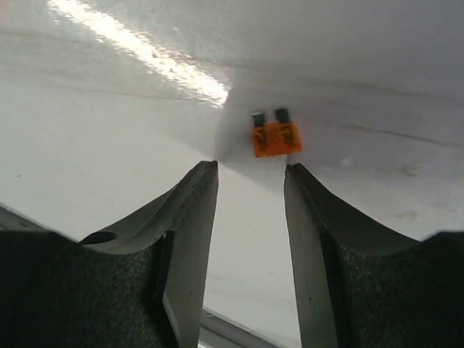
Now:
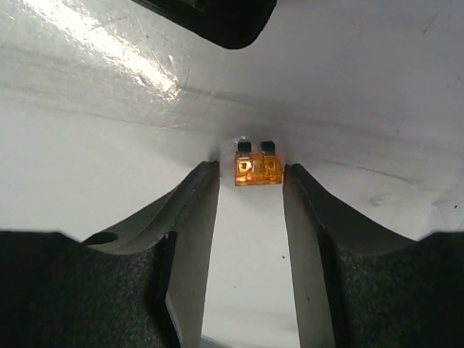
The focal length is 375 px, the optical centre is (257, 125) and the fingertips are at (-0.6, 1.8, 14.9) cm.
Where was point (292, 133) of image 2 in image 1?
[307, 98]
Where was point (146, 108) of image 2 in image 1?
[161, 82]
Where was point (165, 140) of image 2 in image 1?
[182, 112]
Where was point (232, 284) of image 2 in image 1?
[268, 270]
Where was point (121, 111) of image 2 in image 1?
[139, 87]
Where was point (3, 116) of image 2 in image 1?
[45, 100]
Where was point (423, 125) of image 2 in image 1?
[446, 76]
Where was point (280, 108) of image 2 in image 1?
[289, 72]
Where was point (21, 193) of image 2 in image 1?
[67, 174]
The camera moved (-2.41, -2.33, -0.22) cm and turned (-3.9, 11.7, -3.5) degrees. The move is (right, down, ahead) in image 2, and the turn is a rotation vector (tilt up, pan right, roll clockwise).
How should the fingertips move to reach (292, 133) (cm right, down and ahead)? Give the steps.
Match in image 1: (307, 98)
Lens distortion: small
With the camera's turn undone = (307, 98) rotated by (3.9, -11.7, 3.5) degrees = (233, 73)
Shift in y = 73 - 133 = -60 px
Pixels from centre = 73 - 125 = -52 px
Depth = (focal length * move down - pixels from centre * move ahead) / shift = (375 * (-2.33) - (-52) * (-0.22)) / (-60) = (-873.75 - 11.44) / (-60) = -885.19 / (-60) = 14.8 cm
Right of the camera = (x - centre x) * depth / focal length = (292 - 257) * 14.8 / 375 = 1.4 cm
Down from the camera = (y - centre y) * depth / focal length = (133 - 125) * 14.8 / 375 = 0.3 cm
Offset = (right, down, depth) - fingertips = (1.4, 0.3, 14.8) - (-0.6, 1.8, 14.9) = (2.0, -1.5, -0.1) cm
Between the fingers? maybe
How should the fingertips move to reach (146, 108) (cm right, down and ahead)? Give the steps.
Match in image 1: (161, 82)
Lens distortion: small
With the camera's turn undone = (161, 82) rotated by (3.9, -11.7, 3.5) degrees = (76, 43)
Shift in x = 76 - 146 = -70 px
Pixels from centre = 76 - 257 = -181 px
Depth = (focal length * move right - pixels from centre * move ahead) / shift = (375 * (-2.41) - (-181) * (-0.22)) / (-70) = (-903.75 - 39.82) / (-70) = -943.57 / (-70) = 13.5 cm
Right of the camera = (x - centre x) * depth / focal length = (146 - 257) * 13.5 / 375 = -4.0 cm
Down from the camera = (y - centre y) * depth / focal length = (108 - 125) * 13.5 / 375 = -0.6 cm
Offset = (right, down, depth) - fingertips = (-4.0, -0.6, 13.5) - (-0.6, 1.8, 14.9) = (-3.4, -2.4, -1.4) cm
Between the fingers? no
